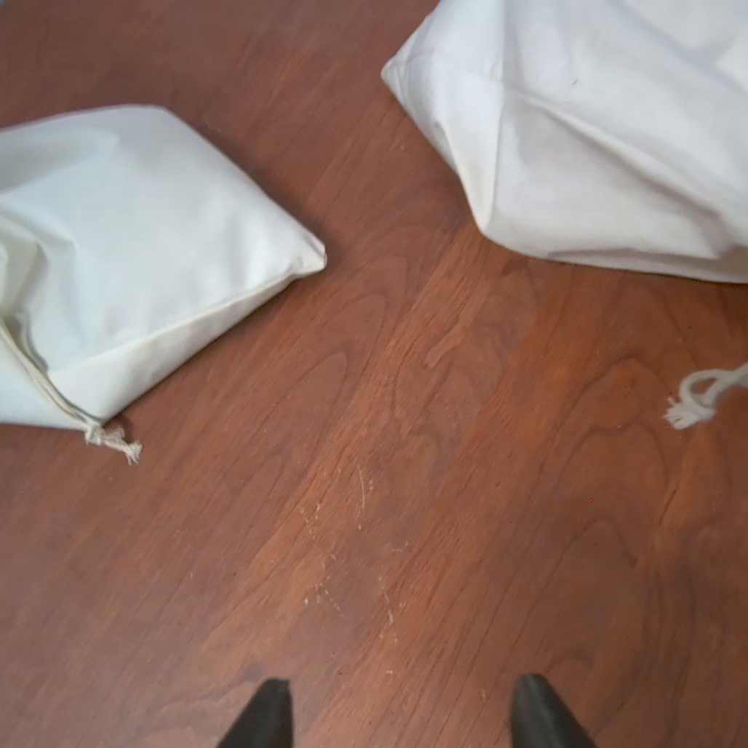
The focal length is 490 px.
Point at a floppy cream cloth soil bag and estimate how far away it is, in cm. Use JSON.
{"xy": [98, 244], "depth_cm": 23.9}
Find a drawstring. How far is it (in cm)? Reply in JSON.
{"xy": [103, 434], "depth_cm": 25.8}
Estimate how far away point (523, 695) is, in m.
0.085
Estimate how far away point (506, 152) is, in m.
0.230
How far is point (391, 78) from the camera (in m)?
0.317
